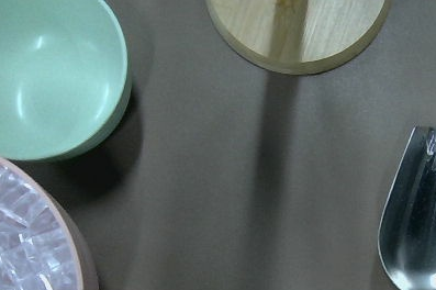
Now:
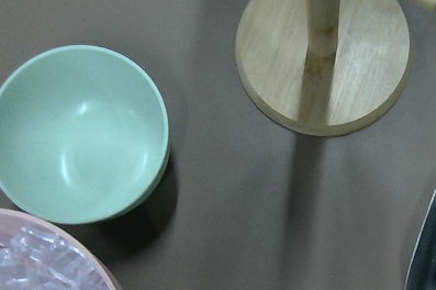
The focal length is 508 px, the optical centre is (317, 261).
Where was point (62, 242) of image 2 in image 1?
[11, 176]
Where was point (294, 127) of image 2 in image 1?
[266, 65]
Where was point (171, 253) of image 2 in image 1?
[136, 197]
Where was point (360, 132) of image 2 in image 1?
[336, 70]
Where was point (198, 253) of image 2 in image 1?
[164, 197]
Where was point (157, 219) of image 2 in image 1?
[121, 161]
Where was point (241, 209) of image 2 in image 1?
[209, 151]
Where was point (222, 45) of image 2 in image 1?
out of view
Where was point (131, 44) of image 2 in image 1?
out of view
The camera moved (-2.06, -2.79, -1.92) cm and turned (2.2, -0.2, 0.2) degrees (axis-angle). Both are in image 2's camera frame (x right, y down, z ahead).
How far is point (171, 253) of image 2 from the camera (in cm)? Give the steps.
Same point in image 1: (136, 197)
Lens distortion: small
With the camera's turn undone = (136, 197) rotated by (-2.2, 0.2, -0.2) degrees = (139, 217)
Shift in y = 217 - 253 = -36 px
Pixels from centre = 217 - 261 = -44 px
Depth = (focal length × move down - pixels from centre × move ahead) / shift = (508 × (-2.79) - (-44) × (-1.92)) / (-36) = (-1417.32 - 84.48) / (-36) = -1501.8 / (-36) = 41.7 cm
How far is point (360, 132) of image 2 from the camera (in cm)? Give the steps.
Same point in image 1: (336, 70)
Lens distortion: small
With the camera's turn undone = (336, 70) rotated by (-2.2, 0.2, -0.2) degrees = (337, 92)
Shift in y = 92 - 132 = -40 px
Pixels from centre = 92 - 261 = -169 px
Depth = (focal length × move down - pixels from centre × move ahead) / shift = (508 × (-2.79) - (-169) × (-1.92)) / (-40) = (-1417.32 - 324.48) / (-40) = -1741.8 / (-40) = 43.5 cm
